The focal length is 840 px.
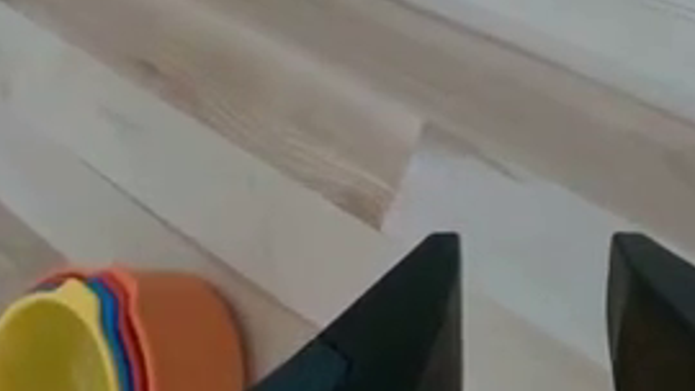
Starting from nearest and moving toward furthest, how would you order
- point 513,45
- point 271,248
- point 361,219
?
point 513,45
point 361,219
point 271,248

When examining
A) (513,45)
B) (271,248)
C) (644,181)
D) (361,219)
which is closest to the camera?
(644,181)

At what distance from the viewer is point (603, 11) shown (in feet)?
0.830

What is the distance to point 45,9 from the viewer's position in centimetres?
42.1

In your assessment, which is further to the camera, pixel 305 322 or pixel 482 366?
pixel 305 322

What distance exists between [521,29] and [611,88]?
0.038m

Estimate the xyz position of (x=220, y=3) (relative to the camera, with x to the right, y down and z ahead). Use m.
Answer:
(-0.052, -0.080, 0.352)

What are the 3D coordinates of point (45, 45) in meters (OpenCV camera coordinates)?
(-0.144, -0.073, 0.420)

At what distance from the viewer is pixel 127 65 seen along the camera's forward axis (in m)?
0.384

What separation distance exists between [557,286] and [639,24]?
0.086 m

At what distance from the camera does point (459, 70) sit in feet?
0.930

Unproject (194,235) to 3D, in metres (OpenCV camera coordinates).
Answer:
(-0.061, 0.016, 0.356)

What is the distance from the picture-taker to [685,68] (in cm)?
23.7

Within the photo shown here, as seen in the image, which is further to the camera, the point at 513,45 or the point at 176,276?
the point at 176,276

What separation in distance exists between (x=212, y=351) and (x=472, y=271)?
10.7 cm

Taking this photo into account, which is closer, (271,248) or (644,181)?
(644,181)

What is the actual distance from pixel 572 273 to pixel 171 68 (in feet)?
0.649

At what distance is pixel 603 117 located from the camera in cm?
25.3

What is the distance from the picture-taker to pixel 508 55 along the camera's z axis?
0.273 m

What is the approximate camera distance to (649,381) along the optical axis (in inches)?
3.34

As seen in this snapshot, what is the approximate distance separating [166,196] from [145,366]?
0.293ft

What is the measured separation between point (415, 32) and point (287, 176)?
0.076 m

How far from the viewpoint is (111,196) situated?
387mm
